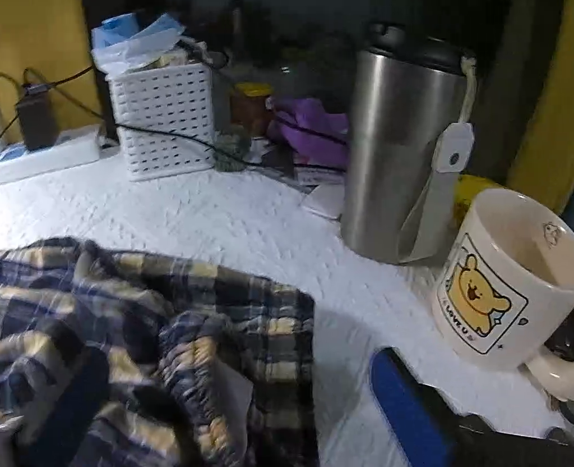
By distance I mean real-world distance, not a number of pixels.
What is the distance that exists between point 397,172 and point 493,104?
404mm

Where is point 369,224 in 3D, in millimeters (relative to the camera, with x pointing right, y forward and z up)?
(60, 249, 7)

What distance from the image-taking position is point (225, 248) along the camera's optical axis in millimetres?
265

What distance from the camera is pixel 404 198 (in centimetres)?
22.0

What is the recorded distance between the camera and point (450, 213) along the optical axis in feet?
0.691

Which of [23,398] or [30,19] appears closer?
[23,398]

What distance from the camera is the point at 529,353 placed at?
0.177 m

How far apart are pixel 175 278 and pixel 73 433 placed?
0.137m

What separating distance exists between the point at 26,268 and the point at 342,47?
0.438m

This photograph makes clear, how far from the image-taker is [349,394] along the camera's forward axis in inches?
6.99

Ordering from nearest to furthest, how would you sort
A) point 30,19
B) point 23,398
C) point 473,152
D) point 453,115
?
point 23,398, point 453,115, point 30,19, point 473,152

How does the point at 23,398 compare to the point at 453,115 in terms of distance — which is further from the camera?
the point at 453,115

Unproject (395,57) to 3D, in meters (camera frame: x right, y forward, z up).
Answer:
(0.064, 0.172, 0.099)

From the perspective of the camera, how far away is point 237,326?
0.174m

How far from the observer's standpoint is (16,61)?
284mm

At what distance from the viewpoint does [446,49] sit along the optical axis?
0.532ft

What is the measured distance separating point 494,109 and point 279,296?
0.500 m
